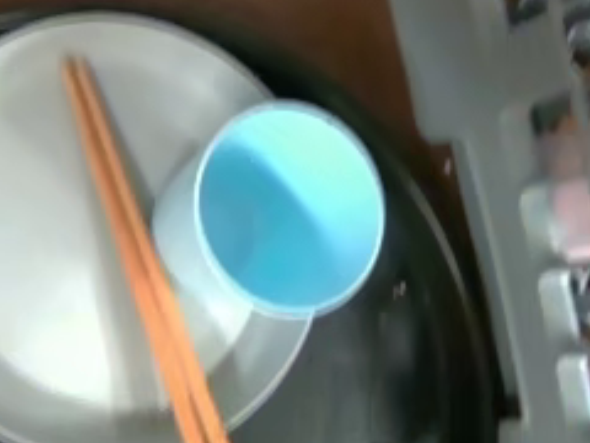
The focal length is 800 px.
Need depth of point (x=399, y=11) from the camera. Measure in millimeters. I'd estimate 430 millimeters.
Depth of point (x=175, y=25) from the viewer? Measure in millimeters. Point (x=175, y=25) sits about 360 millimeters away.
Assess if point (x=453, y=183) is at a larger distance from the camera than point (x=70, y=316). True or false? true
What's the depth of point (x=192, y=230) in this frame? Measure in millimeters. Maybe 283 millimeters.
